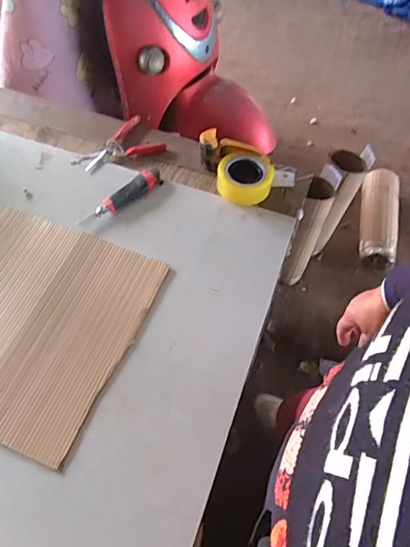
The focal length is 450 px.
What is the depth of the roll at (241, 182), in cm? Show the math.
Edge pixels: (216, 178), (273, 178)
Real size across the view ≈ 12.2 cm
Apparent size = 273 - 216 = 57 px
Depth = focal length · real size / apparent size = 450 · 12.2 / 57 = 96.3 cm
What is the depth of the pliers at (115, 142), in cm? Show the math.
Edge pixels: (73, 165), (139, 116)
Real size across the view ≈ 18.6 cm
Apparent size = √((139 - 73)² + (165 - 116)²) = 82 px
Depth = focal length · real size / apparent size = 450 · 18.6 / 82 = 102.1 cm
